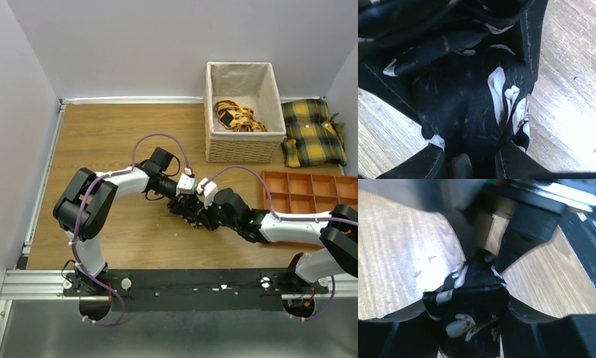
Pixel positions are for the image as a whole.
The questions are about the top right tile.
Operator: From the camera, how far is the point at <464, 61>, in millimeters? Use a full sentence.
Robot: From the lens, the point at <464, 61> is about 96 mm away.
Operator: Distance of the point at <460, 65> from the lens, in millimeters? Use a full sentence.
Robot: The point at <460, 65> has a depth from the camera of 96 mm.
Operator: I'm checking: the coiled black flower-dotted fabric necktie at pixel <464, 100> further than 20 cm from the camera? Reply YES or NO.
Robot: NO.
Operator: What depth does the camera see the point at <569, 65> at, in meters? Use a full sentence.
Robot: The estimated depth of the point at <569, 65> from the camera is 0.170 m.
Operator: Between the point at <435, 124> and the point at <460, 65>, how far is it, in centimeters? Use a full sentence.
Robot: The 3D distance between the point at <460, 65> and the point at <435, 124> comes to 2.4 cm.
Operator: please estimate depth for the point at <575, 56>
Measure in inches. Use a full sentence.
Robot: The point at <575, 56> sits 6.7 in from the camera.
